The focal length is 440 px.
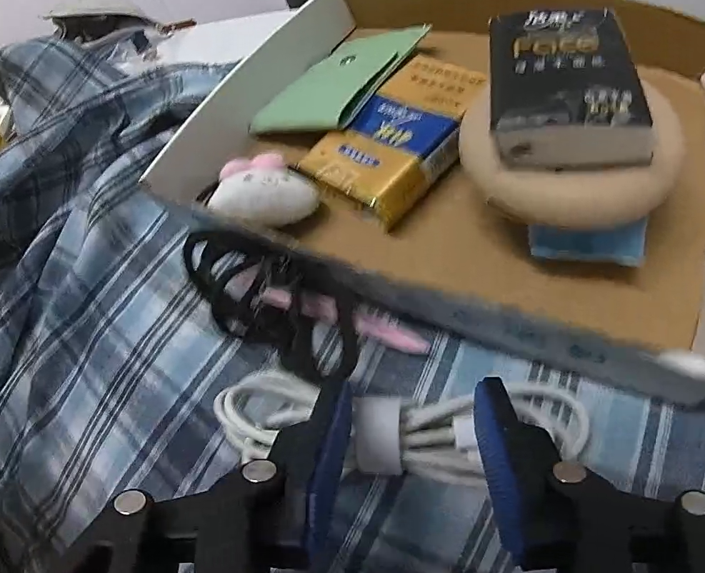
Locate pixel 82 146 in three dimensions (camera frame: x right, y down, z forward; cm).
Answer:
(-18.9, -9.3, 25.0)

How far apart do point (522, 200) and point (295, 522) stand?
10.7cm

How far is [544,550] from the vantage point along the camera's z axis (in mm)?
61

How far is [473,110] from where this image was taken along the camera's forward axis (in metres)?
0.144

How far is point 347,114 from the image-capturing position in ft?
0.626

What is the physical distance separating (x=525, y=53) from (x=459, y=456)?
0.129 meters

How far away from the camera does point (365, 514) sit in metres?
0.128

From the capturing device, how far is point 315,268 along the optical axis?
0.473 ft

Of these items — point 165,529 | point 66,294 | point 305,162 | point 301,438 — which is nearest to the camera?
point 165,529

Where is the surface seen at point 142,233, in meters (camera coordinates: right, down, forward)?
(-0.125, -0.030, 0.238)

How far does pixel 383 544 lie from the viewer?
0.121 metres

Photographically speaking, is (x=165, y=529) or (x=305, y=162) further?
(x=305, y=162)

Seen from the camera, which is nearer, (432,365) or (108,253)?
(432,365)

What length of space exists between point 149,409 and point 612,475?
0.181m

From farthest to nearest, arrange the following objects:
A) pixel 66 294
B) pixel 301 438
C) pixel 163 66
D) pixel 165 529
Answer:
1. pixel 163 66
2. pixel 66 294
3. pixel 301 438
4. pixel 165 529

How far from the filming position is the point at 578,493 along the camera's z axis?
0.067 meters

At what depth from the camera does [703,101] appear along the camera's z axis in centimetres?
15.6

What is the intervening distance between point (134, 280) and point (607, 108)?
229 mm

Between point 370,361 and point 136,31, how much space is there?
50.9 centimetres

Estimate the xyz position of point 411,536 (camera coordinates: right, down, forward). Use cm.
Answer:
(1.6, 7.8, 12.0)

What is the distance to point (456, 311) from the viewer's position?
0.126 m

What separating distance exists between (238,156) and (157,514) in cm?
19.7

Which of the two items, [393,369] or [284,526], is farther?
[393,369]
